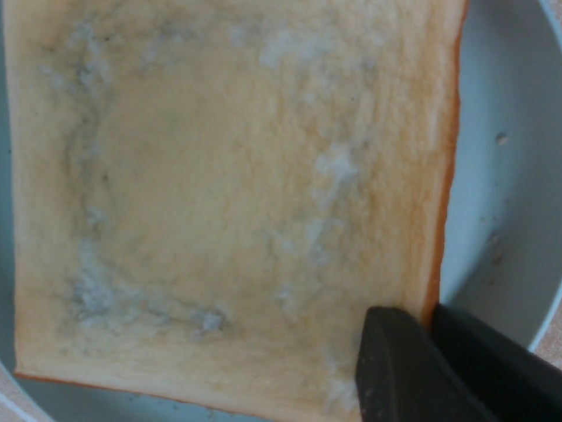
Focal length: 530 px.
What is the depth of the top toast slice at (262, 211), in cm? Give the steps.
Actual size ≈ 10.9 cm
Endpoints: (14, 211), (443, 211)
Size in the image = 443 - 14 = 429 px
Distance = focal length * actual size / size in the image = 530 * 10.9 / 429 = 13.5 cm
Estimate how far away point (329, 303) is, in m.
0.117
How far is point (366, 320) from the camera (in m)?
0.112
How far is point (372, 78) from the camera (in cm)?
11.4
